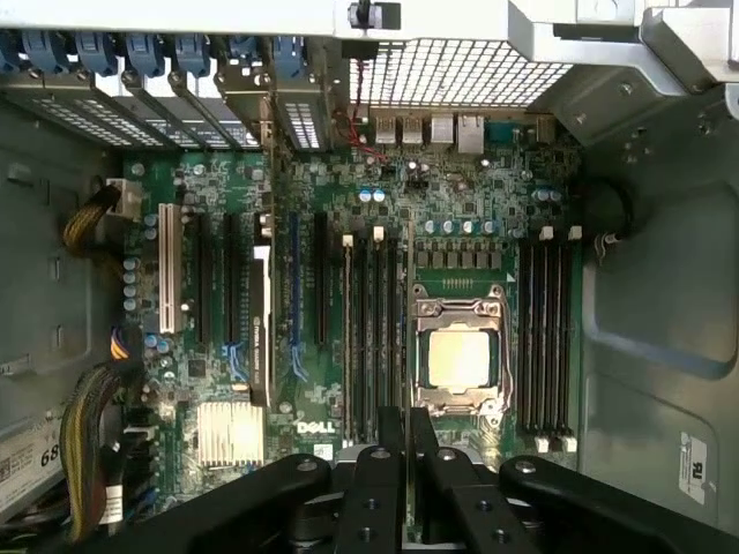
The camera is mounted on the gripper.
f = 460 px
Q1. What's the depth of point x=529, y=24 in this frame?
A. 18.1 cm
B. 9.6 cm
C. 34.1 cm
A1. A. 18.1 cm

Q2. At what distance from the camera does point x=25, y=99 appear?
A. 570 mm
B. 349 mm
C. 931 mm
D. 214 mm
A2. D. 214 mm

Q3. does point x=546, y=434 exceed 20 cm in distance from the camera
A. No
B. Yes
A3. B. Yes

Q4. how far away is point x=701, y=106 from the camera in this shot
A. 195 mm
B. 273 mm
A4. A. 195 mm

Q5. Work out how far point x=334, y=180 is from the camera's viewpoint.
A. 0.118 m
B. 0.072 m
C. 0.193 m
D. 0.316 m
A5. D. 0.316 m

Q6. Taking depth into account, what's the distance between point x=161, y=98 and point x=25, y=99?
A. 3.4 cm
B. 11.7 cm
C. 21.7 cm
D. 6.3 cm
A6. D. 6.3 cm

